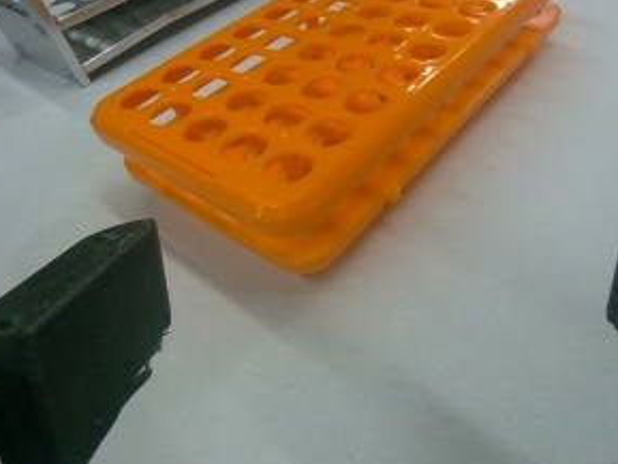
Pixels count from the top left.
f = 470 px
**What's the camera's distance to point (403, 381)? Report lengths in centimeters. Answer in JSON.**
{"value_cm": 15.3}

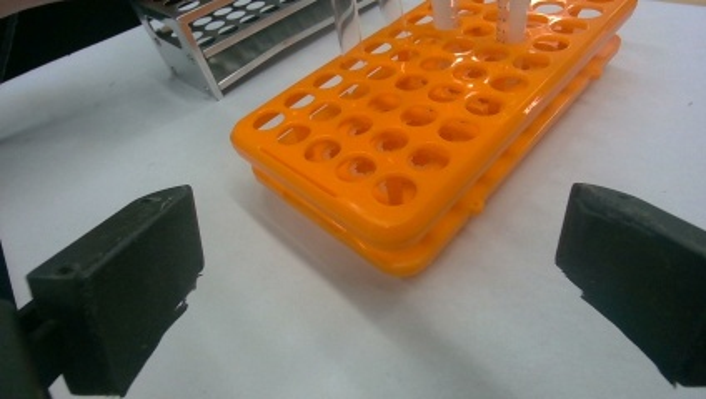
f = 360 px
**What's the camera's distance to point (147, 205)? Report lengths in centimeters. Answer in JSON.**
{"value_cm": 7.7}

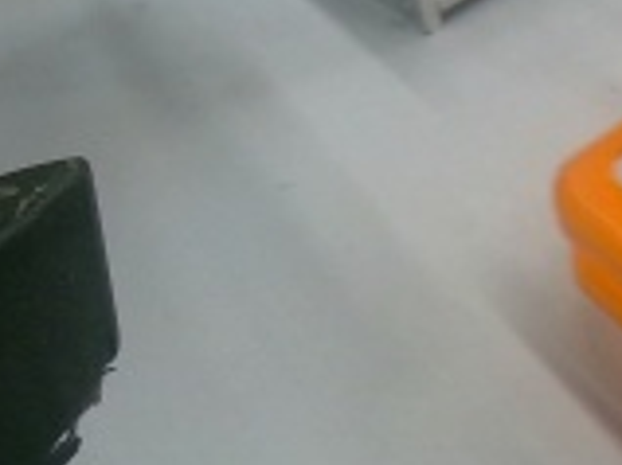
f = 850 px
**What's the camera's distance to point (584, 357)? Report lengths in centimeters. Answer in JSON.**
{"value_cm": 20.6}

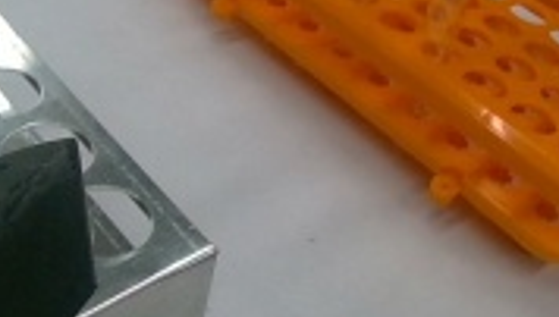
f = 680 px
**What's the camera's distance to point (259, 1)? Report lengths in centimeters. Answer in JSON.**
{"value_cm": 31.6}

